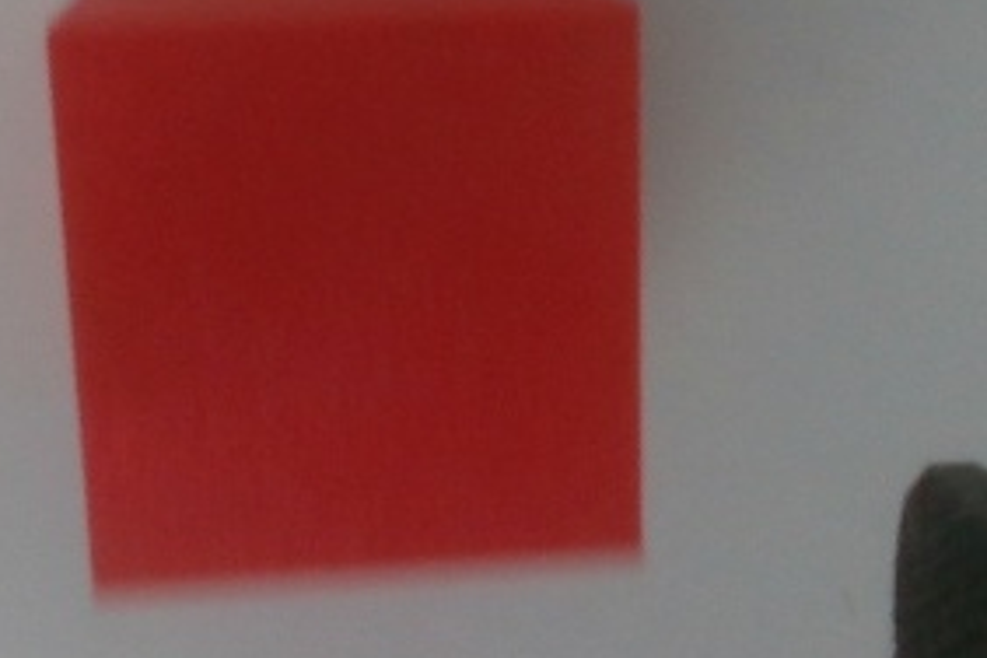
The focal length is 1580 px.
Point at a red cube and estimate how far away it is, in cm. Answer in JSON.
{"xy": [348, 271], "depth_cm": 13.4}
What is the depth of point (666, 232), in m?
0.187
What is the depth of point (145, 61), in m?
0.131
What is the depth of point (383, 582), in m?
0.193
